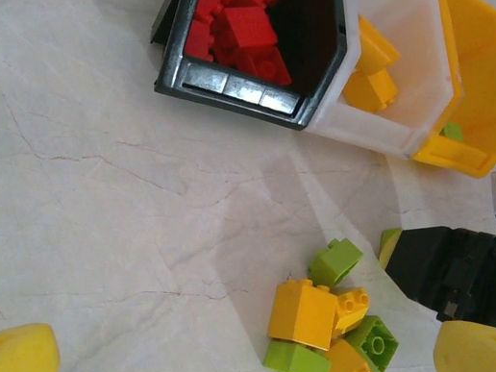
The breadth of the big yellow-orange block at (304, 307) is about 4 centimeters.
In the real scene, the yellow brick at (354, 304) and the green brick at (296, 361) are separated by 7 centimeters, point to point.
